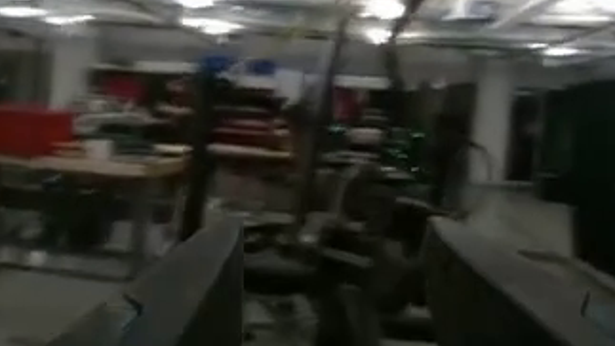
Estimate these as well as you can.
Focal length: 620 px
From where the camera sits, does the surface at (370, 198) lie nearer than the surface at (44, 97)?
yes
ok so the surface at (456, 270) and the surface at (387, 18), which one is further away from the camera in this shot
surface at (387, 18)
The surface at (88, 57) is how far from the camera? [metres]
4.60
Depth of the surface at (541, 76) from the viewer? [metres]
4.47
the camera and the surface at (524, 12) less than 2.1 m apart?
no
